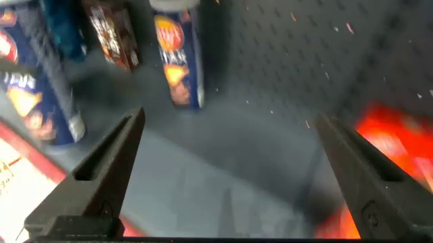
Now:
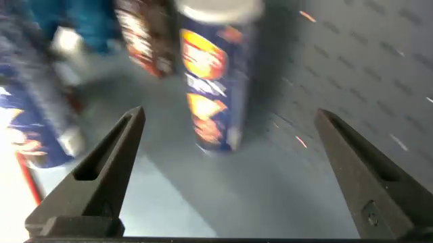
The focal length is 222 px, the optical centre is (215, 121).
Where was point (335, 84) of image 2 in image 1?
[257, 41]
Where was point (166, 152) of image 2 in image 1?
[152, 120]
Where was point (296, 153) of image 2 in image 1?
[247, 100]
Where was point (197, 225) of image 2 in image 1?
[187, 159]
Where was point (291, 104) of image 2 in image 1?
[235, 64]
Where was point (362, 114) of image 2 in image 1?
[277, 57]
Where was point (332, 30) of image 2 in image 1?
[246, 6]
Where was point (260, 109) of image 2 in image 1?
[216, 74]
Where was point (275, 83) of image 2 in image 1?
[221, 51]
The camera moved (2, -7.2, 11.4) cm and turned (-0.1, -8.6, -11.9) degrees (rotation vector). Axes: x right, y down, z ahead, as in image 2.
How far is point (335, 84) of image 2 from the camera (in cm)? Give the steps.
In image 1: (257, 41)
Lens distortion: small
Without the rotation = (257, 41) rotated by (0.1, 8.6, 11.9) degrees = (309, 51)
Disparity in y = 51 − 84 = -33 px
Pixels from centre = 51 − 121 = -70 px
Depth = (focal length × move down − pixels from centre × move ahead) ÷ disparity = (222 × (-7.2) − (-70) × 11.4) ÷ (-33) = (-1598.4 − (-798)) ÷ (-33) = -800.4 ÷ (-33) = 24.3 cm
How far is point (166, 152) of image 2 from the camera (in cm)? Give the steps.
In image 1: (152, 120)
Lens distortion: small
Without the rotation = (152, 120) rotated by (0.1, 8.6, 11.9) degrees = (188, 110)
Disparity in y = 110 − 152 = -42 px
Pixels from centre = 110 − 121 = -11 px
Depth = (focal length × move down − pixels from centre × move ahead) ÷ disparity = (222 × (-7.2) − (-11) × 11.4) ÷ (-42) = (-1598.4 − (-125.4)) ÷ (-42) = -1473 ÷ (-42) = 35.1 cm
